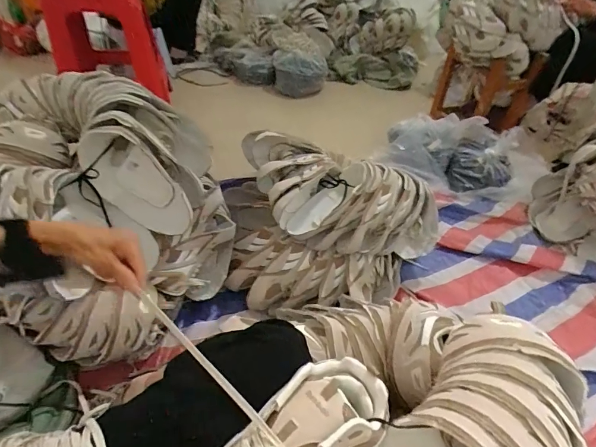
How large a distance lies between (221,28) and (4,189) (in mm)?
1801

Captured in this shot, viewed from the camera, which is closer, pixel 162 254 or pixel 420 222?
pixel 162 254

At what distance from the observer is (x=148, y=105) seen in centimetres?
76.8

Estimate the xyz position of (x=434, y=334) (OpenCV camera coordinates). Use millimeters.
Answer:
(190, 153, 505)

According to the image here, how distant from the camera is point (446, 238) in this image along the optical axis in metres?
1.055

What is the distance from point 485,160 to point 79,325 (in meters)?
1.262

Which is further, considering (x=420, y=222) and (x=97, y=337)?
(x=420, y=222)

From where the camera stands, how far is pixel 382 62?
6.104 ft

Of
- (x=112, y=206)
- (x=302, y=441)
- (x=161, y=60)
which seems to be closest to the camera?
(x=302, y=441)

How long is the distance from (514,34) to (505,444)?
138.1 cm

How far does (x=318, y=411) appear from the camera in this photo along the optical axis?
0.374 m

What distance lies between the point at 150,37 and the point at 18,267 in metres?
1.281

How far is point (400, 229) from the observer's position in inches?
34.25

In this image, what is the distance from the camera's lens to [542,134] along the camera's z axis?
5.576 ft

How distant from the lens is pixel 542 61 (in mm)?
1337

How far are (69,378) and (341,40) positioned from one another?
6.130 feet

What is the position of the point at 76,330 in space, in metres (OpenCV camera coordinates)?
(-0.389, 0.189, 0.677)

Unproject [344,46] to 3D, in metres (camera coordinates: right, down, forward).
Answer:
(0.250, -0.927, 1.932)

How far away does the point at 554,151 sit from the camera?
1.500m

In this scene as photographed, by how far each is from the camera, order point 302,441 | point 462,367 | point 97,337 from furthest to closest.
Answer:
point 97,337 > point 462,367 > point 302,441

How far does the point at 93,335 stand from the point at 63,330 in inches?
2.15

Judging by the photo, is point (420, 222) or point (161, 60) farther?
point (161, 60)

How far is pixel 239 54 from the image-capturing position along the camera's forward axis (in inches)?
69.98
